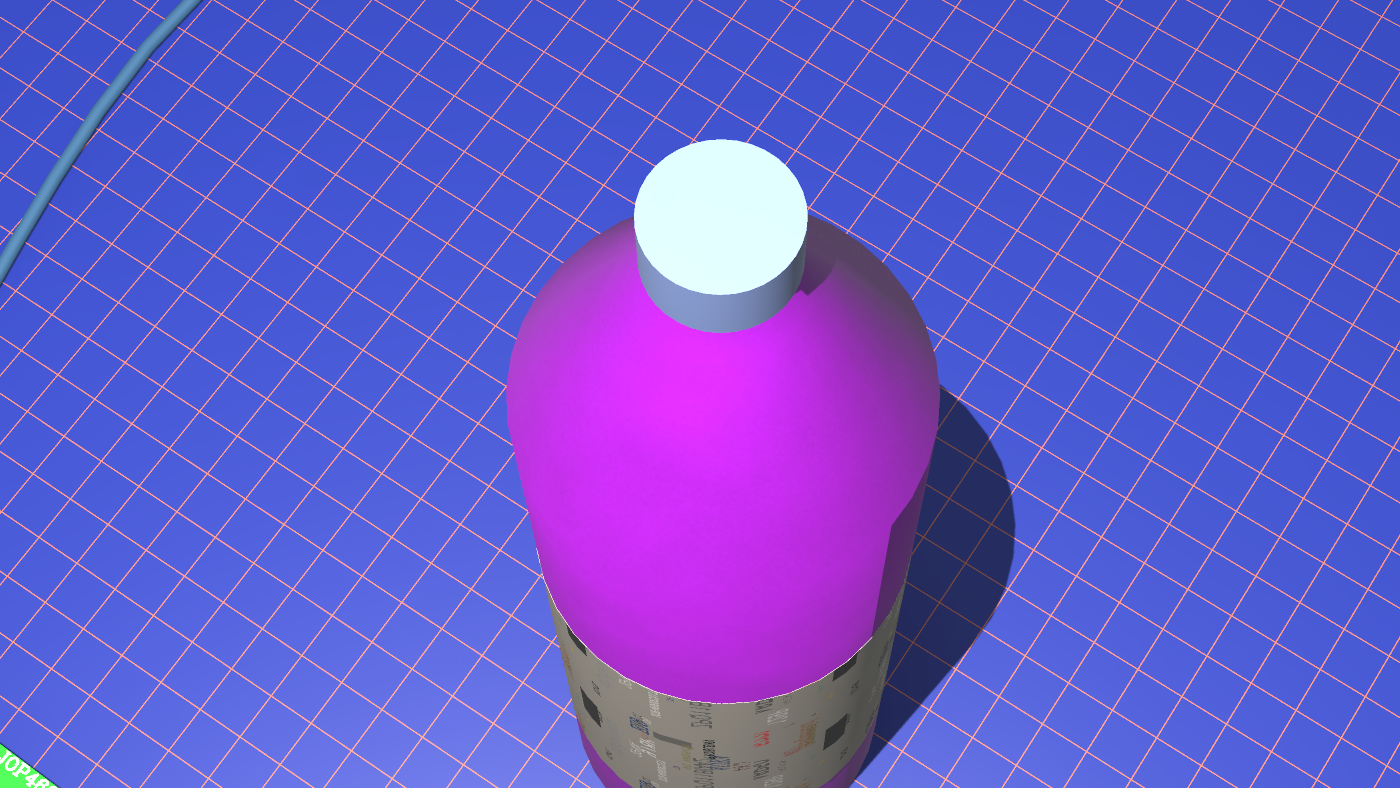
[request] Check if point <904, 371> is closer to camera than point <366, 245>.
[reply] yes
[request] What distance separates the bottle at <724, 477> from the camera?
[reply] approximately 45.0 cm
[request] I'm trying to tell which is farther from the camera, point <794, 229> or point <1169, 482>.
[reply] point <1169, 482>
